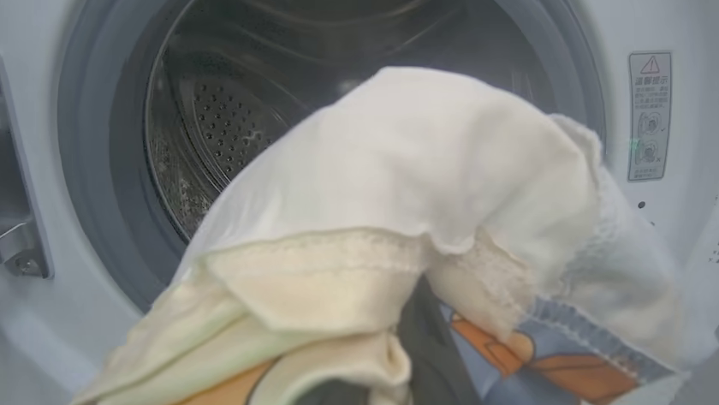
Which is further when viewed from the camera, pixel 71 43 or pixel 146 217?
pixel 146 217

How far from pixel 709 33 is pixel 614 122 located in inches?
2.50

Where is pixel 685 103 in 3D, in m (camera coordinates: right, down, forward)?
(0.186, -0.057, 0.223)

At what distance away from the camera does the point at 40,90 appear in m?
0.218

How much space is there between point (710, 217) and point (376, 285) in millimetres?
273

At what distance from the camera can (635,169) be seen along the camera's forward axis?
0.243m

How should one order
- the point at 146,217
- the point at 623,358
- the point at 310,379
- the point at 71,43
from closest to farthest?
the point at 310,379, the point at 623,358, the point at 71,43, the point at 146,217

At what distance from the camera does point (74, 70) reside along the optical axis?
0.213 m

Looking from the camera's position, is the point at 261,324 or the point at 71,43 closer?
the point at 261,324

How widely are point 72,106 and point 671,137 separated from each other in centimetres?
32.7

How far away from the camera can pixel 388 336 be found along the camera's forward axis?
0.076 meters

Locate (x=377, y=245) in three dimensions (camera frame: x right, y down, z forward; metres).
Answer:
(0.004, 0.008, 0.077)

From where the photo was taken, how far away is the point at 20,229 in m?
0.246

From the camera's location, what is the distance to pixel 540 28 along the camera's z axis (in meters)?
0.207

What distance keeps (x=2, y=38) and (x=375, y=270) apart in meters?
0.234

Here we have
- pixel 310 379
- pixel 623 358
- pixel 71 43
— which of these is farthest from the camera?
pixel 71 43

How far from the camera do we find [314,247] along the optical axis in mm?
77

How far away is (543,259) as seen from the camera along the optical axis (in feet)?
0.279

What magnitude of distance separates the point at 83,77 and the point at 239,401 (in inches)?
8.09

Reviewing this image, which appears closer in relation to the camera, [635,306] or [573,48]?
[635,306]

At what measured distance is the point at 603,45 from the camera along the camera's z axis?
21.3 cm

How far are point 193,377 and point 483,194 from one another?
0.064m

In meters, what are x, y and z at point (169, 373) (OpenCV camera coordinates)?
(-0.033, 0.030, 0.077)
